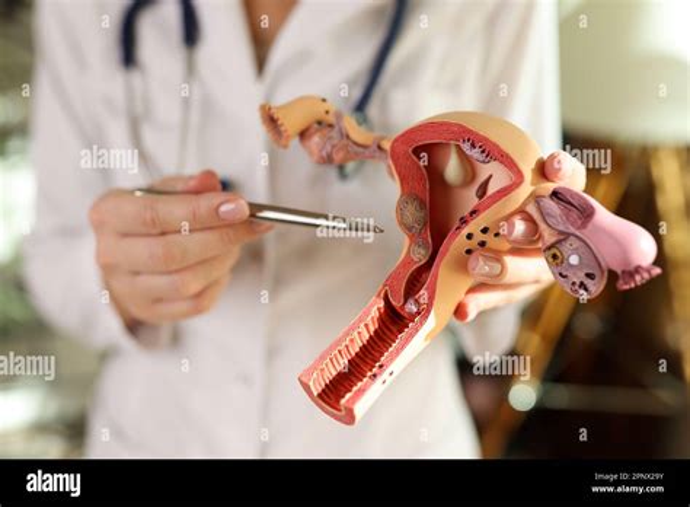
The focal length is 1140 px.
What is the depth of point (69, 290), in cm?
73.8
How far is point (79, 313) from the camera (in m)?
0.74
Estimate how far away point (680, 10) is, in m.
0.73
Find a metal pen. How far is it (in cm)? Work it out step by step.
Pixel: (287, 214)
Edge pixels: (133, 191), (380, 229)
Size in pixels = sqrt((380 - 133)^2 + (229 - 191)^2) = 250 px
Physical size: about 13.5 cm
Distance = focal length * physical size / size in pixels = 1140 * 13.5 / 250 = 61.6 cm
